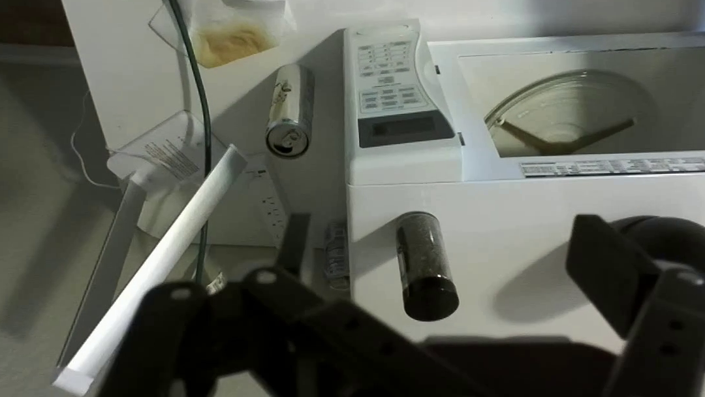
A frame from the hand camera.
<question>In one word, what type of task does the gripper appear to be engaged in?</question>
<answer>Manipulation</answer>
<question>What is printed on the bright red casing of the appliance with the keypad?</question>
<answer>The casing of the appliance is white, not bright red.</answer>
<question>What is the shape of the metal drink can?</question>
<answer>Cylindrical</answer>
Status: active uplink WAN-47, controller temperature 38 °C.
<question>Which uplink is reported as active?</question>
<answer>The active uplink is WAN-47.</answer>
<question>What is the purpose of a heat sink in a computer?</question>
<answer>A heat sink draws heat away from components such as the processor and disperses it into the air.</answer>
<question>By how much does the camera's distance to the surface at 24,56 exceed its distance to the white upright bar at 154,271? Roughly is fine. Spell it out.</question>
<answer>eighty centimetres</answer>
